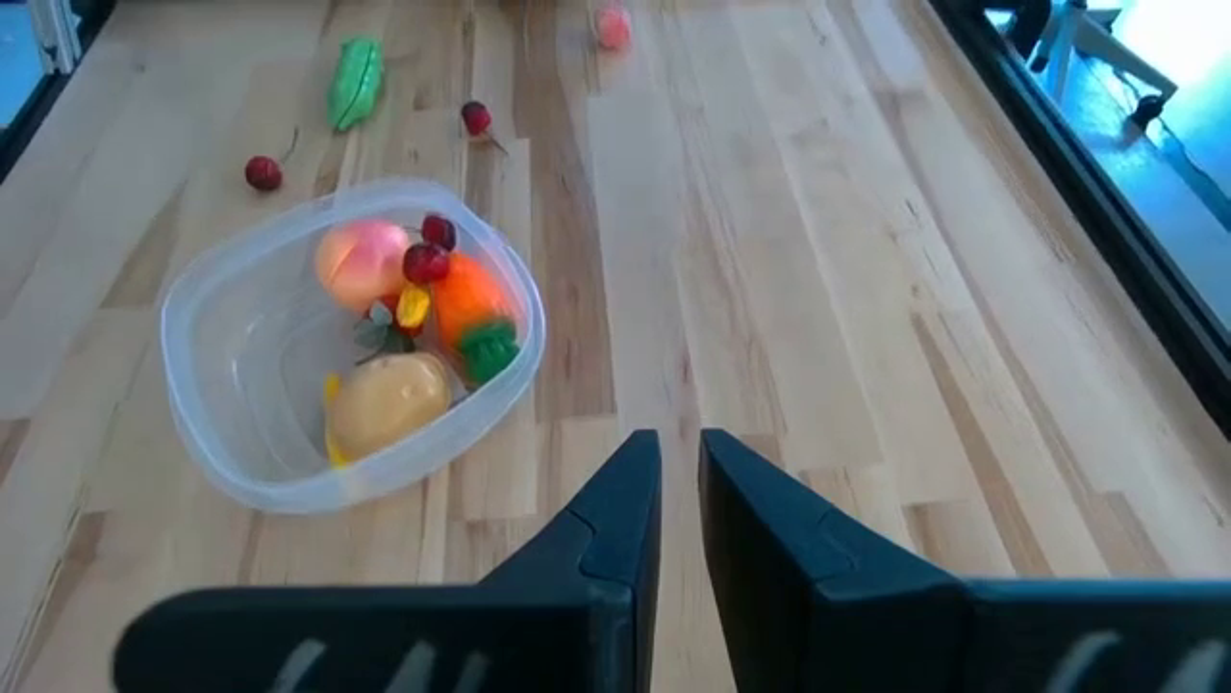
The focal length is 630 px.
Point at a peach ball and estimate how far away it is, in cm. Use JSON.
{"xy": [366, 255], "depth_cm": 33.2}
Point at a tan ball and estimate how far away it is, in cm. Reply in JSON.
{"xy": [395, 393], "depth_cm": 28.7}
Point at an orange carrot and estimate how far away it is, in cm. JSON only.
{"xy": [472, 299], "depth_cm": 32.7}
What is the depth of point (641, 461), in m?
0.091
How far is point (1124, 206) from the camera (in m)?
0.404
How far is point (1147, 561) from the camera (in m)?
0.292
